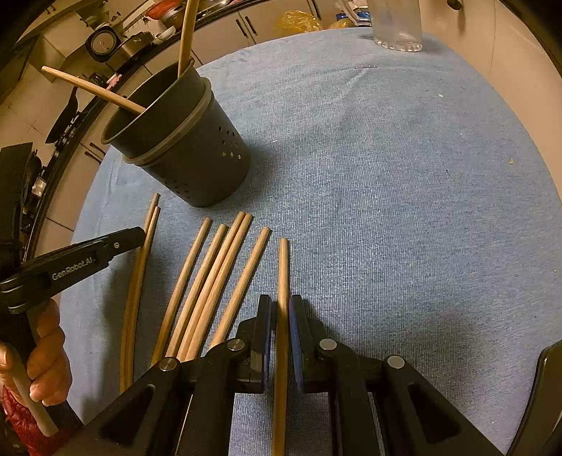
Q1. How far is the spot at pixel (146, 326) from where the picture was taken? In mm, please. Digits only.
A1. 152

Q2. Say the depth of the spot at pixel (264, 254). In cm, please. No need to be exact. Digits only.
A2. 14

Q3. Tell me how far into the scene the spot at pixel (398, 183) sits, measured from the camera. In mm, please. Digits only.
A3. 134

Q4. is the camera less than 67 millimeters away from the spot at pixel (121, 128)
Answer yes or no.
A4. No.

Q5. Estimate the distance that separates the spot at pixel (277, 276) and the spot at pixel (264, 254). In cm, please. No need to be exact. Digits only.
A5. 2

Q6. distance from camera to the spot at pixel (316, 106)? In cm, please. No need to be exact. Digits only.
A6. 19

